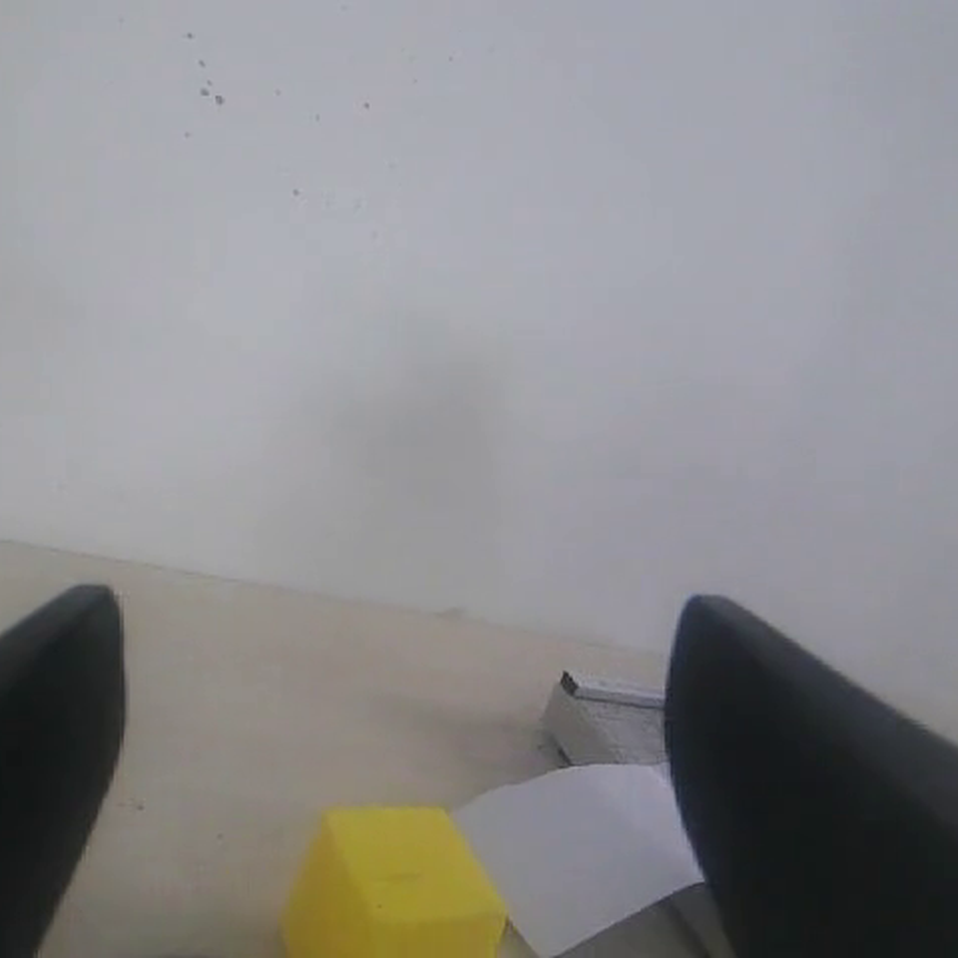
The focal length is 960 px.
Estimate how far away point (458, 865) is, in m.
0.39
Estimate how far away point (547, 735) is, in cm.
64.4
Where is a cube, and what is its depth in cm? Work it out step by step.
Pixel: (392, 887)
Opposite edges: (298, 883), (489, 883)
Apparent size = 489 - 298 = 191 px
Actual size ≈ 7.9 cm
Distance from the camera = focal length · actual size / apparent size = 960 · 7.9 / 191 = 39.7 cm
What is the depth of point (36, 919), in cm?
9.6
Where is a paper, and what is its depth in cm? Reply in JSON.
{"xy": [583, 847], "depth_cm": 50.0}
